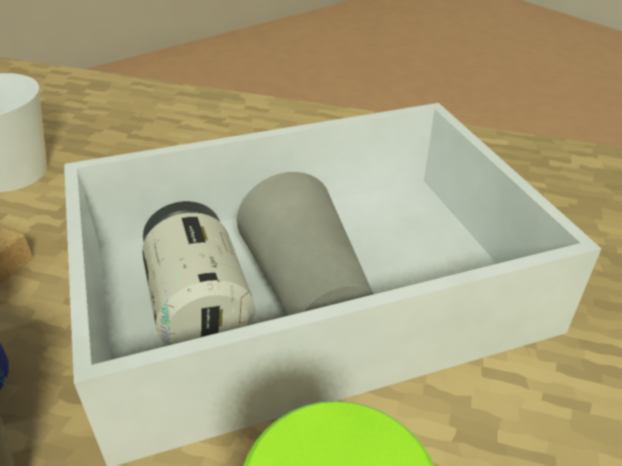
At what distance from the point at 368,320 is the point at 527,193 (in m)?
0.155

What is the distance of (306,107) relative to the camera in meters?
0.655

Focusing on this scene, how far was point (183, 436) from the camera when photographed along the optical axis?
0.329 m

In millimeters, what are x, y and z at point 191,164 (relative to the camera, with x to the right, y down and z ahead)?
(-90, -52, 448)

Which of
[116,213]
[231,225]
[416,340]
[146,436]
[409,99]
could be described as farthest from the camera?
[409,99]

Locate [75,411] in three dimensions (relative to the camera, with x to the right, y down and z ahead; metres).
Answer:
(-0.140, 0.106, 0.351)

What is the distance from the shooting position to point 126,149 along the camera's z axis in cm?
58.4

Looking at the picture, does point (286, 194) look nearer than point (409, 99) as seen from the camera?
Yes

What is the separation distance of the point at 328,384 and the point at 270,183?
14.4cm

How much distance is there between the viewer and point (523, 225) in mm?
409

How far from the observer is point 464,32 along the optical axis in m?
3.313

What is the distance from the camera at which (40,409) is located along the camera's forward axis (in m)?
0.352

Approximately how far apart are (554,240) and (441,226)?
0.382 feet

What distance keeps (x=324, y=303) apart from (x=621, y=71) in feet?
10.176

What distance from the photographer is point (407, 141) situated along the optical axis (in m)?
0.503

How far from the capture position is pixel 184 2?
3.051 metres

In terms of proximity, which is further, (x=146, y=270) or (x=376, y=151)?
(x=376, y=151)
